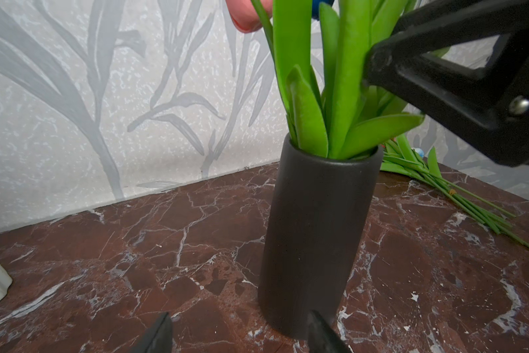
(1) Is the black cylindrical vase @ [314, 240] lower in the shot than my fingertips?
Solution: nope
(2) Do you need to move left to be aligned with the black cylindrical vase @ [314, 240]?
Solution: nope
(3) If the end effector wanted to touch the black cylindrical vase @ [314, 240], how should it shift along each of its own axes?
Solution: 6.3 cm to the right; 2.2 cm down; 8.4 cm forward
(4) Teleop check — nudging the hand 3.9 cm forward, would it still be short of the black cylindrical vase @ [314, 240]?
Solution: yep
